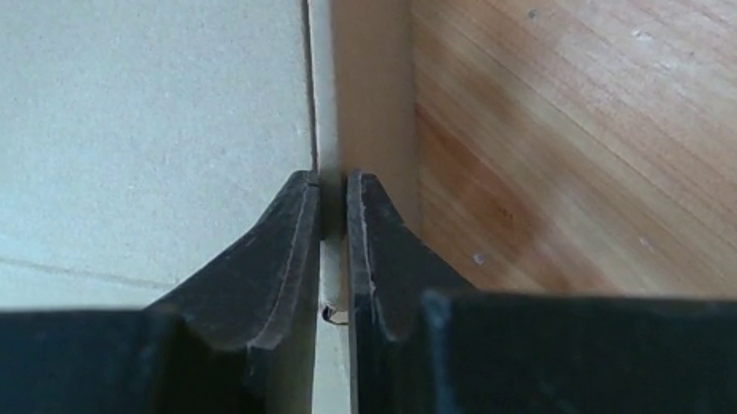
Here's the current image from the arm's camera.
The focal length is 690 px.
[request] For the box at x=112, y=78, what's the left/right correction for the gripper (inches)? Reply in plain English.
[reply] The lateral move that lines the hand up with the box is 2.0 in left.
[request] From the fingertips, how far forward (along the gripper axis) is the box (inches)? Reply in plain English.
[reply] Along the gripper's pointing direction, the box lies ahead of the fingertips by 1.3 in.
